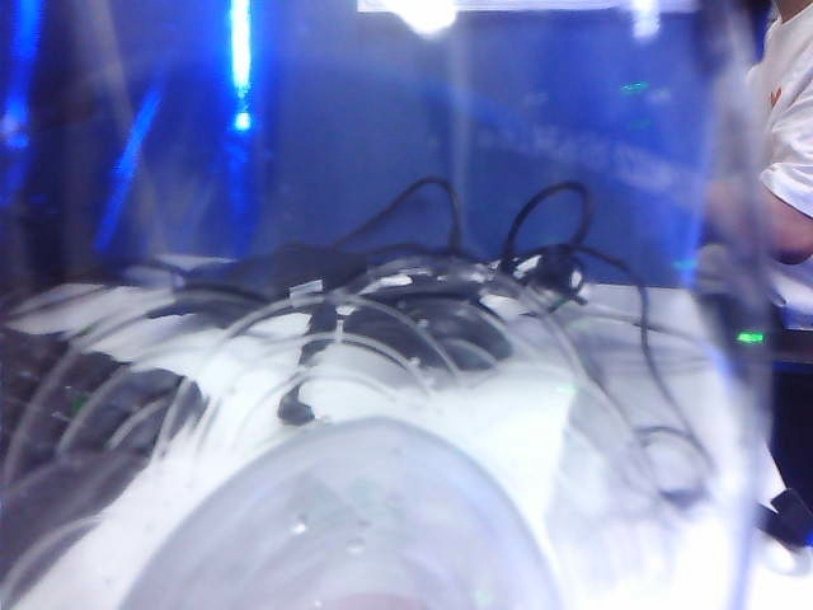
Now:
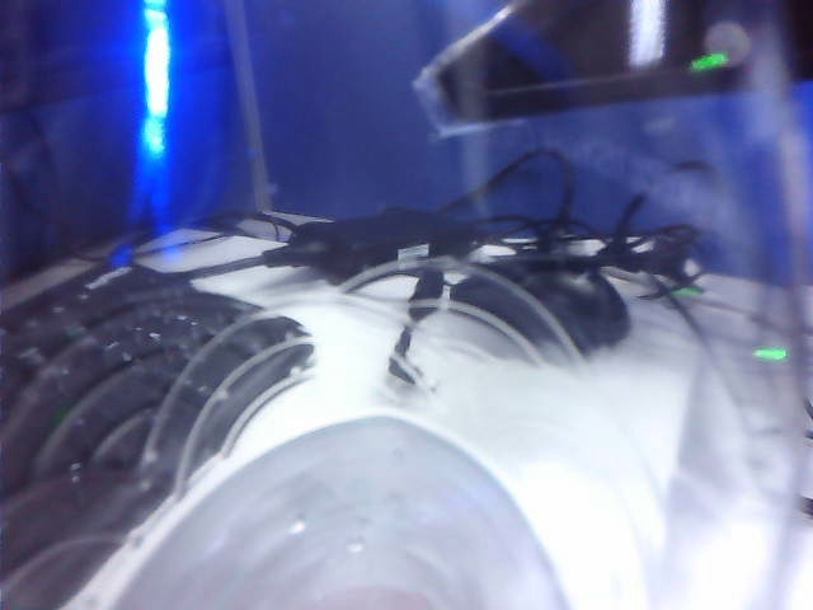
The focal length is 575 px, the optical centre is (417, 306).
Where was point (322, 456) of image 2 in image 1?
[205, 513]
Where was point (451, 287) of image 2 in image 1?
[344, 320]
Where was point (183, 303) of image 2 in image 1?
[54, 364]
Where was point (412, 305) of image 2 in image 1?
[306, 341]
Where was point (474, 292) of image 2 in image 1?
[365, 324]
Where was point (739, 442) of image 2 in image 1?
[623, 445]
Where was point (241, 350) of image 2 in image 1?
[120, 408]
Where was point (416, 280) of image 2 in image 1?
[308, 316]
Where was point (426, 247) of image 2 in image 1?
[319, 282]
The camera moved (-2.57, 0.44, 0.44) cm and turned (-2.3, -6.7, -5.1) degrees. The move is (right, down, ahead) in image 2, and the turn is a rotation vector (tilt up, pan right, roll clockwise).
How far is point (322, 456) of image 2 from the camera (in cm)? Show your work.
Same point in image 1: (205, 513)
Lens distortion: small
With the camera's turn undone = (205, 513) rotated by (2.3, 6.7, 5.1) degrees = (265, 465)
Shift in x = 265 - 322 = -57 px
Pixels from centre = 265 - 417 = -152 px
Depth = (focal length * move right - pixels from centre * move ahead) / shift = (575 * (-2.57) - (-152) * 0.44) / (-57) = (-1477.75 - (-66.88)) / (-57) = -1410.87 / (-57) = 24.8 cm
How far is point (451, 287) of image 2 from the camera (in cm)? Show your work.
Same point in image 1: (344, 320)
Lens distortion: small
With the camera's turn undone = (344, 320) rotated by (2.3, 6.7, 5.1) degrees = (412, 293)
Shift in x = 412 - 451 = -39 px
Pixels from centre = 412 - 417 = -5 px
Depth = (focal length * move right - pixels from centre * move ahead) / shift = (575 * (-2.57) - (-5) * 0.44) / (-39) = (-1477.75 - (-2.2)) / (-39) = -1475.55 / (-39) = 37.8 cm
